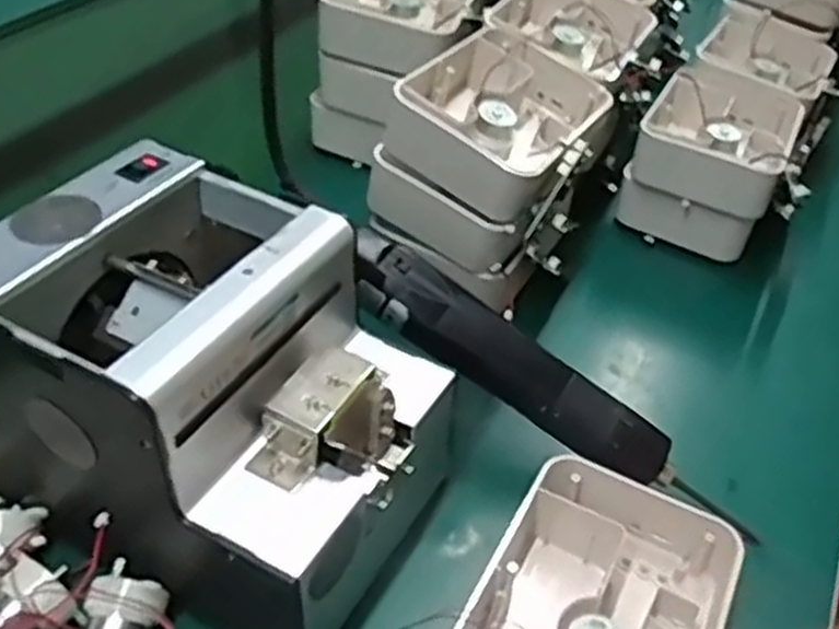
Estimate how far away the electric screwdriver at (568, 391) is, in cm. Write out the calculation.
Edge pixels: (354, 252), (758, 544)
Physical size across the view ≈ 25.4 cm
Apparent size = √((758 − 354)² + (544 − 252)²) = 498 px
Focal length ≈ 850 px
Distance from the camera = focal length × physical size ÷ apparent size = 850 × 25.4 ÷ 498 = 43.4 cm
